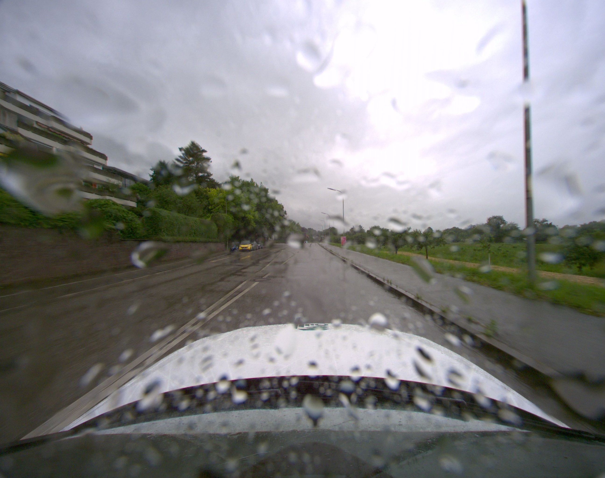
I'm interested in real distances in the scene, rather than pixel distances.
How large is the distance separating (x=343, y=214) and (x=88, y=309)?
31.3 meters

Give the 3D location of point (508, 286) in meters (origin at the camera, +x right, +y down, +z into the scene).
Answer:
(4.92, 1.18, 5.52)

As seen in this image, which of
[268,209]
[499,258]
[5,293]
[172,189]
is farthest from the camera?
[268,209]

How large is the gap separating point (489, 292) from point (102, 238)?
15102 millimetres

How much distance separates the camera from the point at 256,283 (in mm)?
7834

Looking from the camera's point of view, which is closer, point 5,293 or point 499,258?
point 5,293

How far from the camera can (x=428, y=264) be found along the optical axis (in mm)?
9844

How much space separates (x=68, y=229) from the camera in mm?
9181

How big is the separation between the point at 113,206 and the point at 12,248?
901 centimetres

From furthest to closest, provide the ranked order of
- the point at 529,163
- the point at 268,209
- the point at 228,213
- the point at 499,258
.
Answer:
the point at 268,209 > the point at 499,258 > the point at 228,213 > the point at 529,163

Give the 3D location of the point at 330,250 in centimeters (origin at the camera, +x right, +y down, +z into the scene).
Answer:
(284, 145, 2693)

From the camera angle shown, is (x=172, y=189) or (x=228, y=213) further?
(x=228, y=213)

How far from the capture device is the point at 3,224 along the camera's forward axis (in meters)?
7.15

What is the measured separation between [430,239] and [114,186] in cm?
4059

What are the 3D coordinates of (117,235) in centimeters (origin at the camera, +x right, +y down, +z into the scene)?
(-965, -10, 1152)

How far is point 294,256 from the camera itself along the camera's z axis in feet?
64.6

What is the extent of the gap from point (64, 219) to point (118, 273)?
279 cm

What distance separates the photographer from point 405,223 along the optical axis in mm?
44255

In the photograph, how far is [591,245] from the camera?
41.4 ft

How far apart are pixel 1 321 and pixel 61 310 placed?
0.80 m

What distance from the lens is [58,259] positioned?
8.75 meters

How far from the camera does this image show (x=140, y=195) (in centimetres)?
3443

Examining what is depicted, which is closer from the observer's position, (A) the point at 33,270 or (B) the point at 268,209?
(A) the point at 33,270
